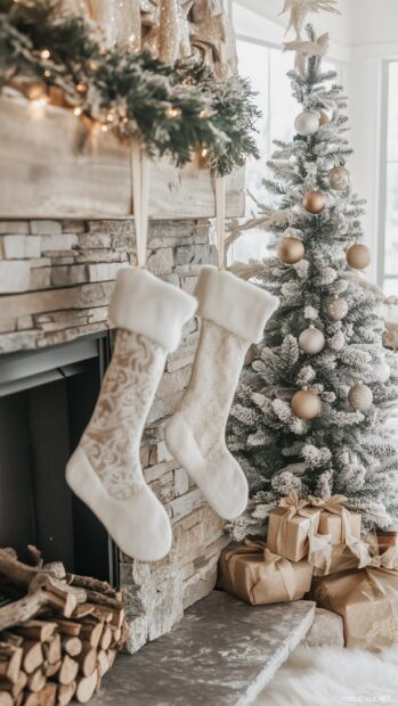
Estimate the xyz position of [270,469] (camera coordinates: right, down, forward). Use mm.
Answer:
(222, 362, 2625)

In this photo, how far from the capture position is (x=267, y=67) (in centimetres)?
328

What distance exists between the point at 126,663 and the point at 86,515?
0.37 meters

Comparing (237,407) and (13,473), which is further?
(237,407)

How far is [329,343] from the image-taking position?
2.53 metres

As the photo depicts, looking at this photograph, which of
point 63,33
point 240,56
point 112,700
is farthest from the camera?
point 240,56

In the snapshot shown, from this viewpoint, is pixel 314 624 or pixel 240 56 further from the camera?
pixel 240 56

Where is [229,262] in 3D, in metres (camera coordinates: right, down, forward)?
(0.11, -0.33, 3.12)

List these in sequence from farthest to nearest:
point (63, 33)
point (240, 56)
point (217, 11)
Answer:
point (240, 56) > point (217, 11) > point (63, 33)

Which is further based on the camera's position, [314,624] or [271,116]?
[271,116]

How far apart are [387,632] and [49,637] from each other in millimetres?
1094

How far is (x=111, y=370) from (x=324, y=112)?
1283 millimetres

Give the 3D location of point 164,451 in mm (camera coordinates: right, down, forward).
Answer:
(-89, 257, 2213)

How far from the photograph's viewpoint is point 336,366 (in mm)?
2578

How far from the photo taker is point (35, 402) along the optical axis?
2.11 m

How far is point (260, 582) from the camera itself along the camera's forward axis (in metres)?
2.39

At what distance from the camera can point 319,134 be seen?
2535 mm

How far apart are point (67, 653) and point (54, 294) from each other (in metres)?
0.76

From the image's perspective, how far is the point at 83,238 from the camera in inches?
72.8

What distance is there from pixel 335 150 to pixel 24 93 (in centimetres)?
132

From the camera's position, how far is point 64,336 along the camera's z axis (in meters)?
1.79

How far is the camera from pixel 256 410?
260 cm

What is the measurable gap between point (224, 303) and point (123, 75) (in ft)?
2.04
